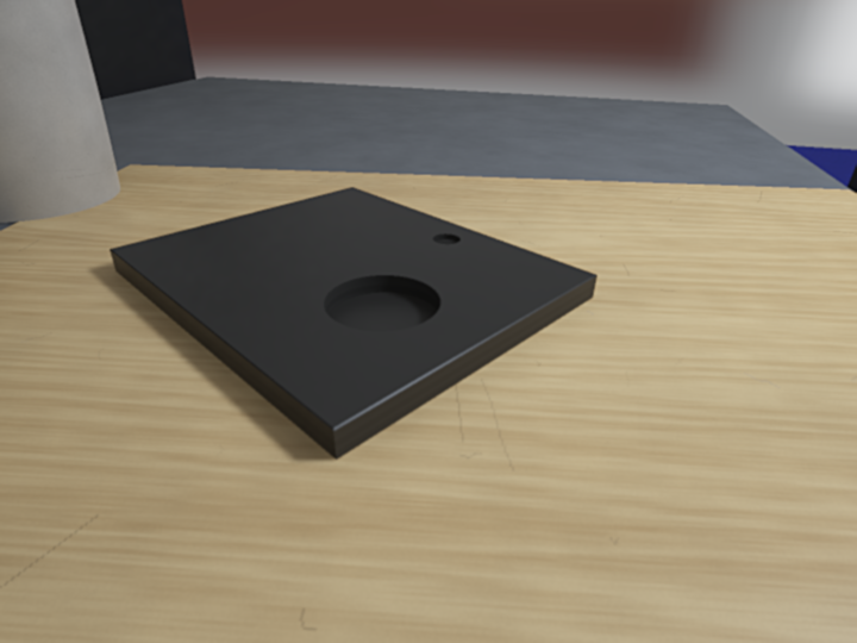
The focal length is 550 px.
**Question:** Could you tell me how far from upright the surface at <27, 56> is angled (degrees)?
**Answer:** 1

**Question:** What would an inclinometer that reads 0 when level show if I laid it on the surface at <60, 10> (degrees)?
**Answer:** 90

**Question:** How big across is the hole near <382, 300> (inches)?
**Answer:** 2

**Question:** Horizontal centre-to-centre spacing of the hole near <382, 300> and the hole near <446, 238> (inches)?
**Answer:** 3

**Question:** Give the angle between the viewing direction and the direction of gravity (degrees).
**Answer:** 59

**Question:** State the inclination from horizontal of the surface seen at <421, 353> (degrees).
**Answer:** 0

